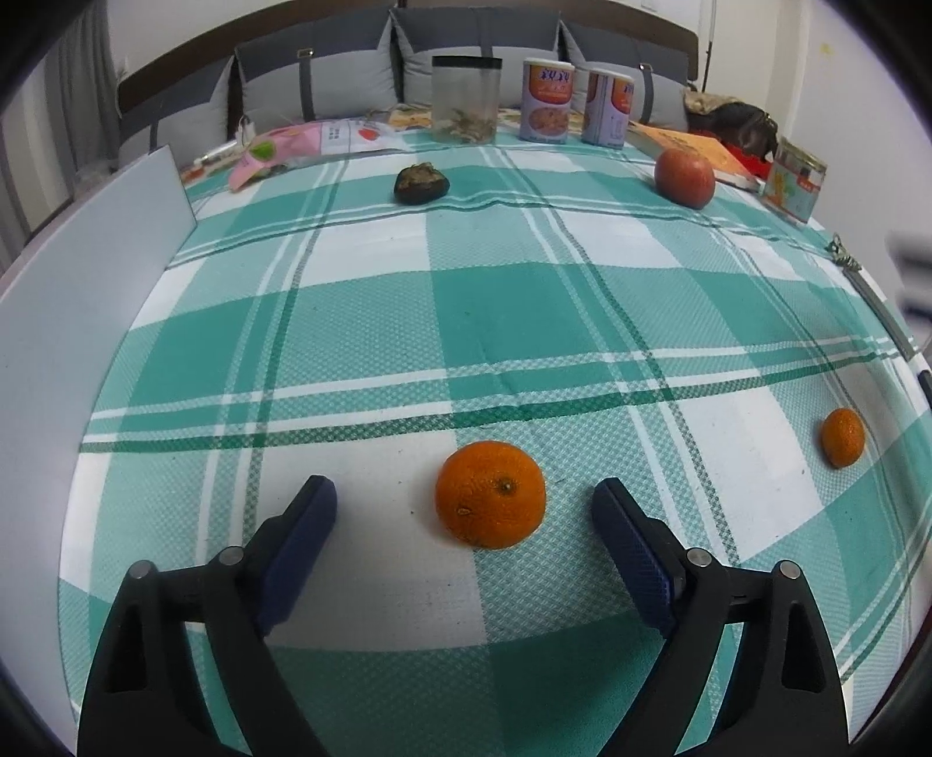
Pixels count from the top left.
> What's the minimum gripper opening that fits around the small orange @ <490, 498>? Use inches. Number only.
1.3
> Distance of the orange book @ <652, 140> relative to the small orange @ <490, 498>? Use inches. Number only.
21.8
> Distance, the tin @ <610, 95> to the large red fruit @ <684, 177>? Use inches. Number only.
7.7
